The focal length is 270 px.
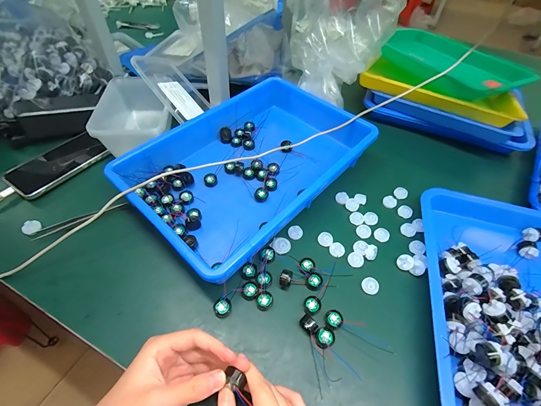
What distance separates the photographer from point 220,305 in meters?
0.324

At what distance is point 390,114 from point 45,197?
66.1 centimetres

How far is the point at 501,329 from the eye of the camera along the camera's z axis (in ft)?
0.971

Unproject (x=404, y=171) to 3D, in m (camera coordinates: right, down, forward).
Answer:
(0.251, -0.060, 0.513)

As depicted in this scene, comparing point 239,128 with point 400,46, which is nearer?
point 239,128

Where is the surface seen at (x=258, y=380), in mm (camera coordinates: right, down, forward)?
(-10, 147, 226)

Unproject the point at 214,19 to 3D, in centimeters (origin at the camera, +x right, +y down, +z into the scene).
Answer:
(-9.2, -30.1, 44.9)

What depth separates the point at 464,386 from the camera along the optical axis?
0.918 ft

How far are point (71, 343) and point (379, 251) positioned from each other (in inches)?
42.42

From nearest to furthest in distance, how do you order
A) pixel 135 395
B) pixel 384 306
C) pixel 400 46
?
pixel 135 395, pixel 384 306, pixel 400 46

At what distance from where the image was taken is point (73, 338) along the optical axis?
934 millimetres

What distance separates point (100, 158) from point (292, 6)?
1.777 feet

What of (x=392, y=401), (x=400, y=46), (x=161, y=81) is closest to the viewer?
(x=392, y=401)

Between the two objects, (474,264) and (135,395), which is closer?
(135,395)

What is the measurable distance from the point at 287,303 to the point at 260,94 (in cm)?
39.8

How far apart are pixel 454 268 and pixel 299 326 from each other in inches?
8.41

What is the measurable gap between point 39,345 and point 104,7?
1.153 meters

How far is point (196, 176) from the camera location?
1.465 ft

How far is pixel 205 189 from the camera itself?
44.2 centimetres

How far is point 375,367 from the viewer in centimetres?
29.5

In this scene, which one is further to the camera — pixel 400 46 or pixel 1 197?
pixel 400 46

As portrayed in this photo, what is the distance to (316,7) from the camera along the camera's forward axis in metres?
0.512

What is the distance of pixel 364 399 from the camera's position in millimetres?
279
